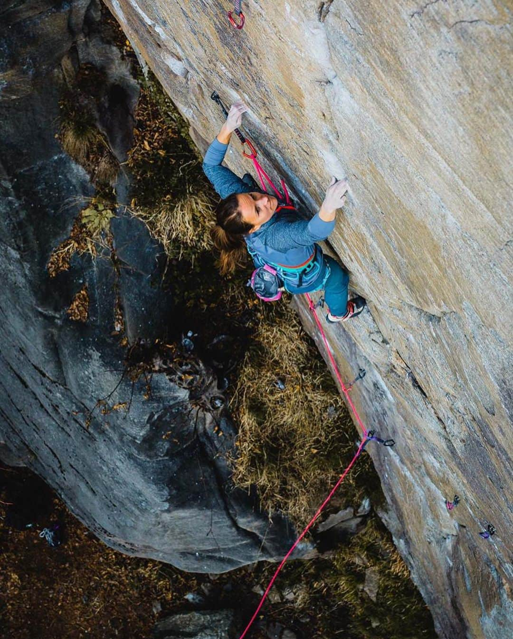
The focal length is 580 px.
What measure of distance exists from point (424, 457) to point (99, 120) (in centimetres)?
427

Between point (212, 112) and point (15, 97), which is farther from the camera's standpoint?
point (15, 97)

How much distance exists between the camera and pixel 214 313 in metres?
5.97

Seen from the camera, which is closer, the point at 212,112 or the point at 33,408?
the point at 212,112

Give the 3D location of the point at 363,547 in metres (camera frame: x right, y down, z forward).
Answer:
(1.24, 2.64, 6.70)

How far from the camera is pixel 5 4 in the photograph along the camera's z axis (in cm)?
479

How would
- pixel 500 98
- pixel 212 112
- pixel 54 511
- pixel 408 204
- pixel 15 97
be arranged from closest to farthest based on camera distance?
pixel 500 98
pixel 408 204
pixel 212 112
pixel 15 97
pixel 54 511

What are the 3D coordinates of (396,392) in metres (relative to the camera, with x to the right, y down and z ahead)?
(1.03, 0.53, 4.24)

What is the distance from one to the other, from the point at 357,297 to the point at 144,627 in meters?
5.72

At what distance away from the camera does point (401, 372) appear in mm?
3943

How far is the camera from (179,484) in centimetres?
559

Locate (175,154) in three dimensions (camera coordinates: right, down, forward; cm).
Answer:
(-83, -170, 596)

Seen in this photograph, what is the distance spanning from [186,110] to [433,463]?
3.65 m

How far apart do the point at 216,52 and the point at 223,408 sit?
11.3 feet

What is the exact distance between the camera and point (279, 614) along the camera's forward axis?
7141 millimetres

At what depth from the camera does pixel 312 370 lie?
627 cm

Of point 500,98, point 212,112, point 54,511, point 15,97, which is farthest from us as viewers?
point 54,511

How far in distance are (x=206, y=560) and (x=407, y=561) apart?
2.20 metres

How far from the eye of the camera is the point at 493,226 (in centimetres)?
193

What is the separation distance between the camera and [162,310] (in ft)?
18.4

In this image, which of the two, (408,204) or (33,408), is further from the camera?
(33,408)

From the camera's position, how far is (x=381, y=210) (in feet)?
8.73

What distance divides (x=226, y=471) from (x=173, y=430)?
0.74 metres
